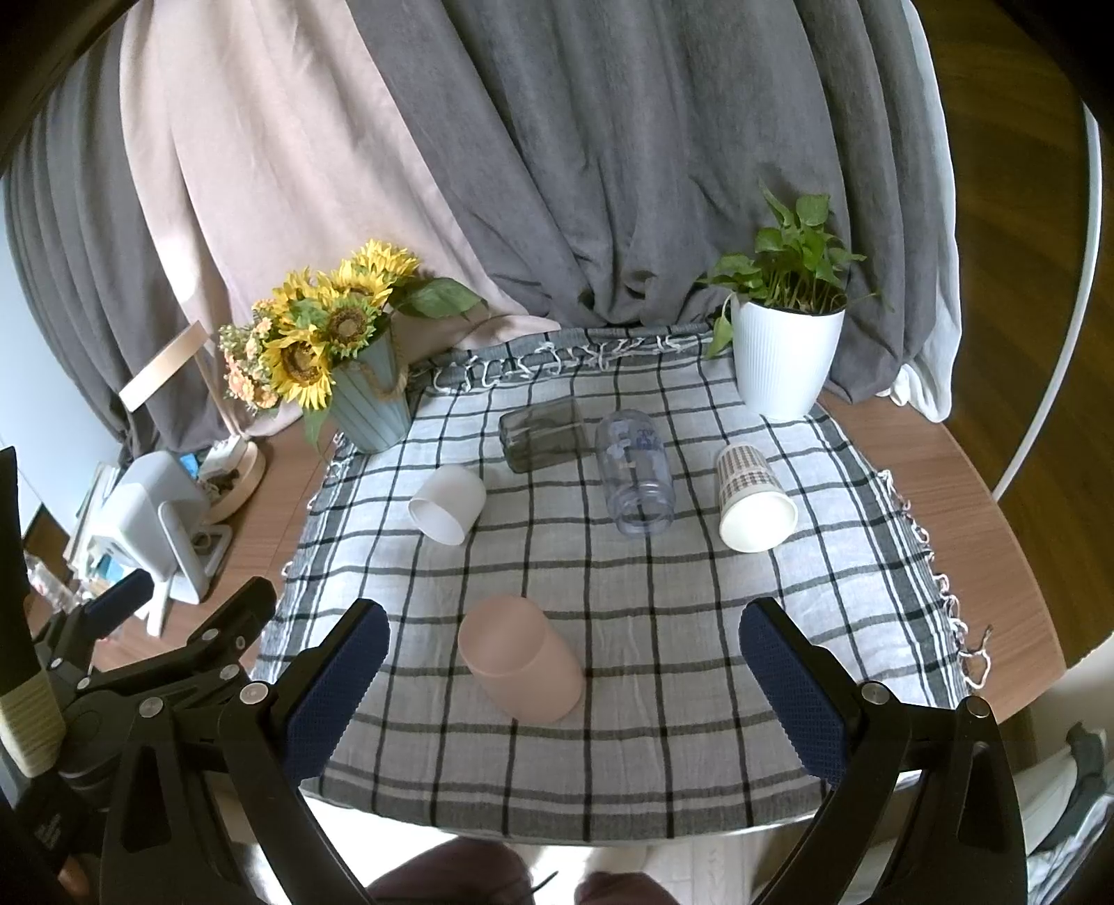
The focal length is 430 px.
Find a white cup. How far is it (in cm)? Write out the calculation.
Location: (447, 502)
Endpoints: (420, 487), (477, 519)
Apparent size = sqrt((477 - 420)^2 + (519 - 487)^2) = 65 px
Actual size ≈ 6.5 cm
Distance = focal length * actual size / apparent size = 430 * 6.5 / 65 = 43.0 cm
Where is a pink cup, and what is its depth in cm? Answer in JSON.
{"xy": [521, 658], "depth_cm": 23.8}
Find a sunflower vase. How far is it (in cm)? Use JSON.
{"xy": [366, 404], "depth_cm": 51.2}
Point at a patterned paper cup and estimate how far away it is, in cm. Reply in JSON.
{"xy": [752, 498], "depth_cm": 33.8}
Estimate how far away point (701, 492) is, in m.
0.435
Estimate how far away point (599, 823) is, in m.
0.235
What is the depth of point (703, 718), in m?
0.279
